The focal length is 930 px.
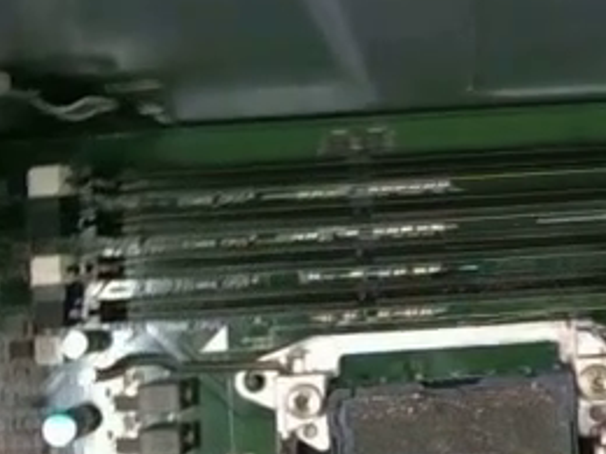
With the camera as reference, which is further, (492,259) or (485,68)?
(492,259)

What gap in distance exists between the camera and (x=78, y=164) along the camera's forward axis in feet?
0.779

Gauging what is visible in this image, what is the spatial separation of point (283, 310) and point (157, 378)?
1.35 inches

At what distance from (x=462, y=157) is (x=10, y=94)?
100 millimetres

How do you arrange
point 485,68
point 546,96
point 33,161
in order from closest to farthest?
1. point 485,68
2. point 546,96
3. point 33,161

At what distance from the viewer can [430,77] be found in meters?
0.197

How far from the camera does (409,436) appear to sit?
0.718 ft

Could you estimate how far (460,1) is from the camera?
0.144 metres

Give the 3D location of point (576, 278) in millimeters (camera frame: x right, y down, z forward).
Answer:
(65, 12, 214)

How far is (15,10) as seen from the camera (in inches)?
5.94

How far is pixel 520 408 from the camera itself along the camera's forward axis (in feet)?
0.703

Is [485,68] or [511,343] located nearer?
[485,68]

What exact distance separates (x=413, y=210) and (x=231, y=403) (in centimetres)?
6.4

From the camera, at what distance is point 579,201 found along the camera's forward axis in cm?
21.5

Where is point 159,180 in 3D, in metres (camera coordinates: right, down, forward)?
(-0.034, -0.011, 0.233)

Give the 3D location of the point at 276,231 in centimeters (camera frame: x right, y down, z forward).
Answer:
(-0.6, 0.1, 22.9)

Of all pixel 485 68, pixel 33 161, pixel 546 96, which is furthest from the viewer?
pixel 33 161

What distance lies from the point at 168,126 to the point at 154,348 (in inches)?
2.12

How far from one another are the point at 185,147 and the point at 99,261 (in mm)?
34

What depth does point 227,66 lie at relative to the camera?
184mm

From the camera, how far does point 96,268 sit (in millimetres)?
227

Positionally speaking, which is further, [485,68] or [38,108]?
[38,108]

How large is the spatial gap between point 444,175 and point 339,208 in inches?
1.04
